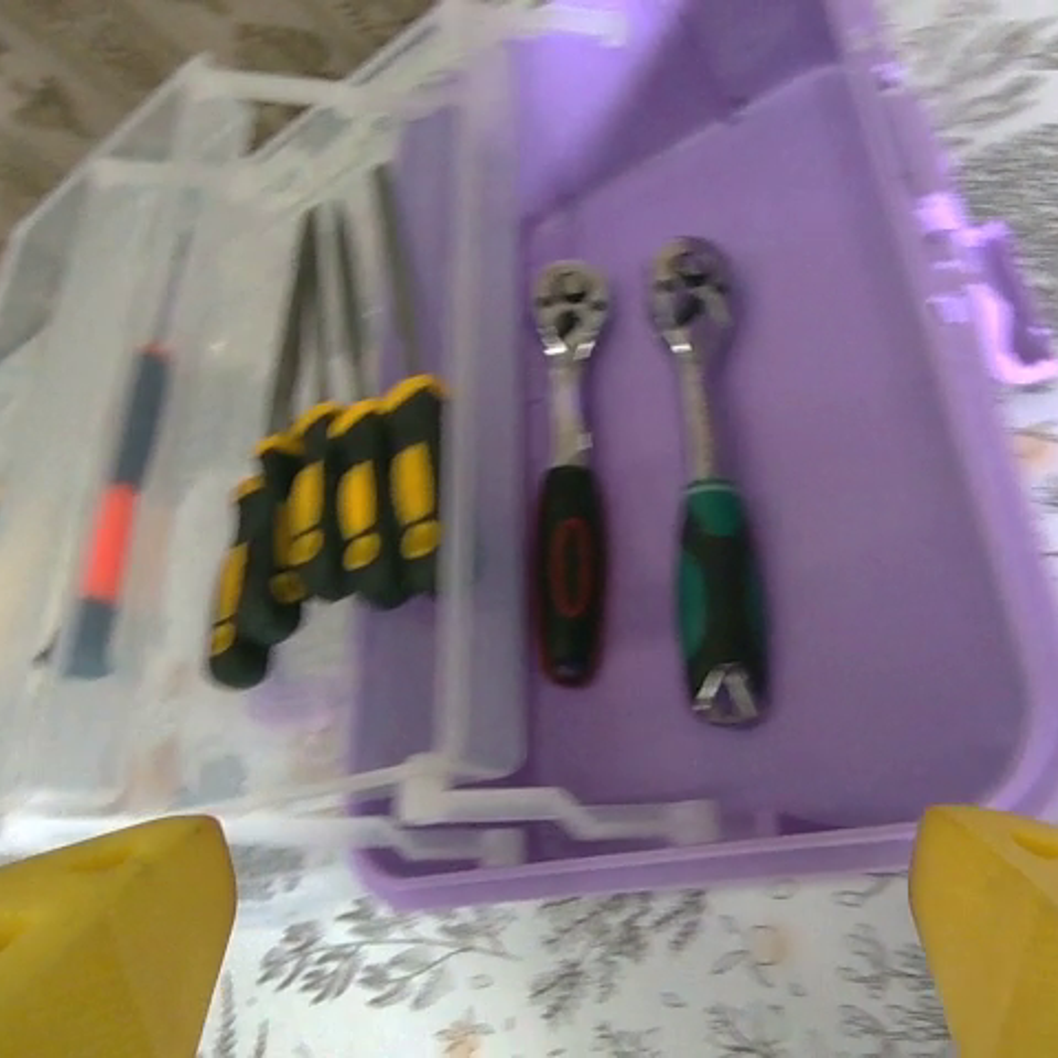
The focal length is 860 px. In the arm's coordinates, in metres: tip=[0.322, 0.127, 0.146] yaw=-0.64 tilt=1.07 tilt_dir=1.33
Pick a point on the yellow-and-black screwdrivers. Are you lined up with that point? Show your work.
Yellow-and-black screwdrivers: at (325, 516)
Where the gripper would land if it went straight down: (795, 898)
Error right in the picture ≈ -0.098 m
Error up in the picture ≈ 0.093 m
Picture right, in the arm's axes = (cos(yaw), sin(yaw)) = (cos(-0.64), sin(-0.64)) = (0.802, -0.597)
Picture up, in the arm's axes = (-sin(yaw), cos(yaw)) = (0.597, 0.802)
Move = error right × picture right + error up × picture up = -0.098 × (0.802, -0.597) + 0.093 × (0.597, 0.802) = (-0.023, 0.133) m
New position = tip + move = (0.322, 0.127) + (-0.023, 0.133) = (0.299, 0.260) m
Distance to move = √((-0.023)² + 0.133²) = 0.135 m
Lined up (within 0.02 m)? 0.135 ≥ 0.02, so no
